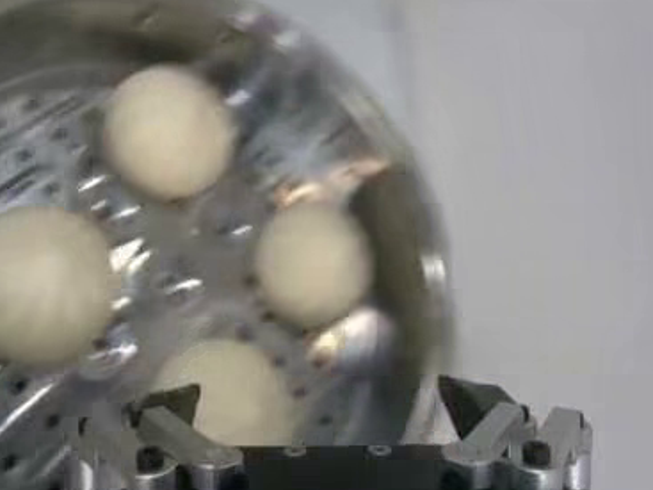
Question: What distance is point (621, 410) from the camera at?
Answer: around 18.8 in

Question: How far from the camera would you say point (292, 59) is?
Answer: around 14.1 in

Question: How far does the camera sit from point (429, 25)?
Answer: around 28.8 in

